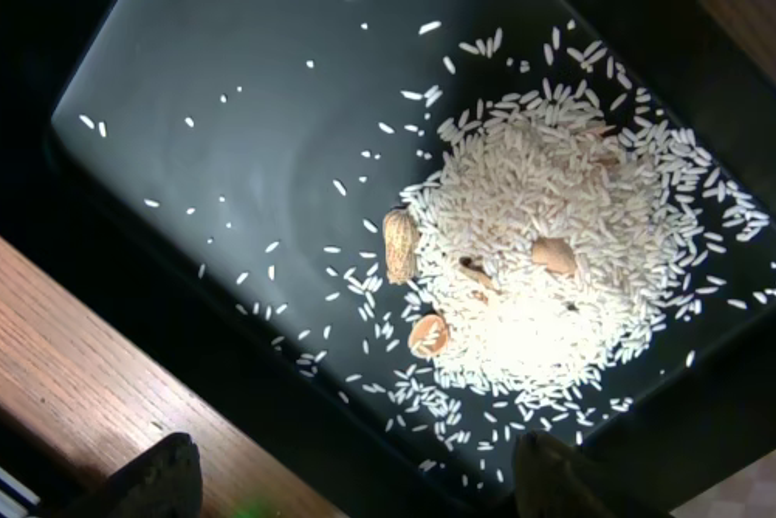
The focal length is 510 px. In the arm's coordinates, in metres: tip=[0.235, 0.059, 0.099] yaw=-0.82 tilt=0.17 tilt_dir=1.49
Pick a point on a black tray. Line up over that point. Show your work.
Black tray: at (748, 404)
Where the gripper would land: (382, 278)
Error right in the image: about 0.130 m
Error up in the image: about -0.031 m
Image right, in the arm's axes = (cos(yaw), sin(yaw)) = (cos(-0.82), sin(-0.82)) = (0.682, -0.731)
Image up, in the arm's axes = (-sin(yaw), cos(yaw)) = (0.731, 0.682)
Move = error right * image right + error up * image up = 0.130 * (0.682, -0.731) + (-0.031) * (0.731, 0.682) = (0.066, -0.116) m
Target = tip + move = (0.235, 0.059) + (0.066, -0.116) = (0.301, -0.057) m
Length of the move = sqrt(0.066^2 + (-0.116)^2) = 0.133 m
Lined up to begin with (within 0.02 m)? 0.133 >= 0.02, so no
